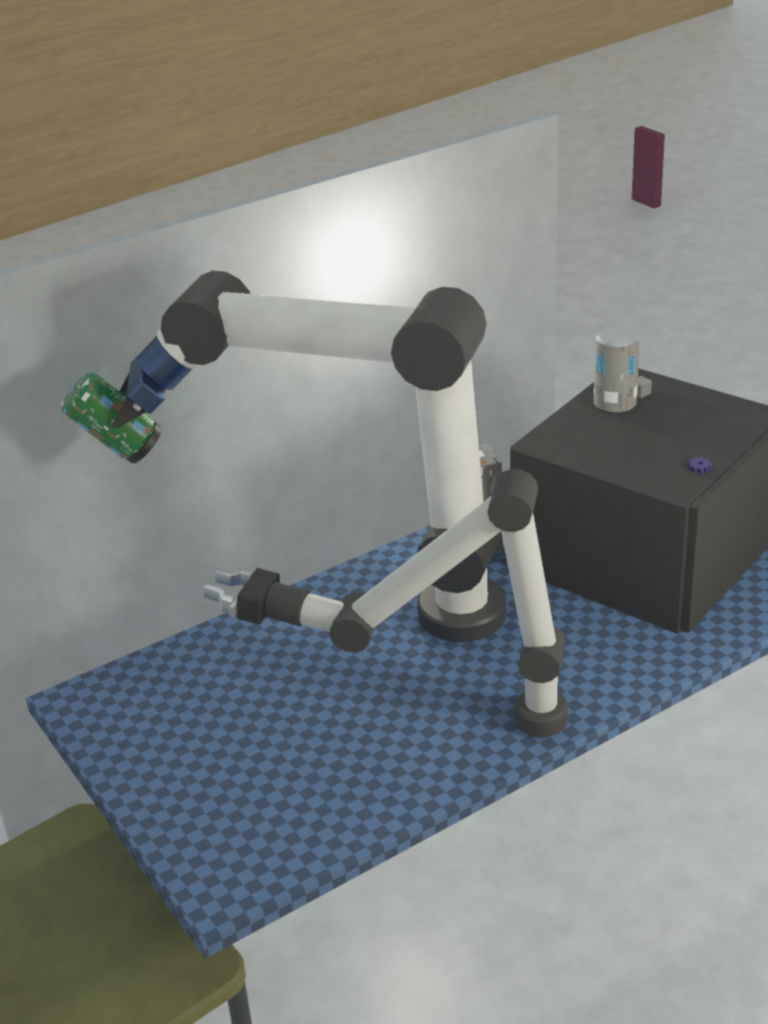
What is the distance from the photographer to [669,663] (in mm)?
2099

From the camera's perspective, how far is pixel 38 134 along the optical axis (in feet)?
17.011

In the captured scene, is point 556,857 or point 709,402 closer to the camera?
point 709,402

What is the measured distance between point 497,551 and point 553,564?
0.410 feet

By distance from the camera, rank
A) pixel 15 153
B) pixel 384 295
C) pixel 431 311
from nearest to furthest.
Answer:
pixel 431 311 < pixel 384 295 < pixel 15 153

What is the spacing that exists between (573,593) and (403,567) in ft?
1.494

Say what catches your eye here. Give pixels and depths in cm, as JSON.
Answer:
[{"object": "gear", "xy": [699, 465], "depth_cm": 210.6}, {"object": "can", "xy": [616, 369], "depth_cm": 221.3}]

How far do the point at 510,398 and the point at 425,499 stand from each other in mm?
263

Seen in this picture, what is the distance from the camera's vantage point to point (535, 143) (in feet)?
8.652

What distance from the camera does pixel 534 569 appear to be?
72.87 inches

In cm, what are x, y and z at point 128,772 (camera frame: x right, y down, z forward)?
(-34.7, 35.4, 197.2)

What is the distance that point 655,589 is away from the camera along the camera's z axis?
2139 millimetres

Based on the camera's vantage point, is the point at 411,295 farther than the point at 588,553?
Yes

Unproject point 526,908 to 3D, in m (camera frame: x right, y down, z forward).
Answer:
(0.252, 0.700, 2.563)

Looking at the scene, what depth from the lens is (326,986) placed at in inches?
96.36

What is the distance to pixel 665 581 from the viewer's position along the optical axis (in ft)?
6.953

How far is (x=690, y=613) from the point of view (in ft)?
6.989

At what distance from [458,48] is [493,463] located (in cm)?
446.2
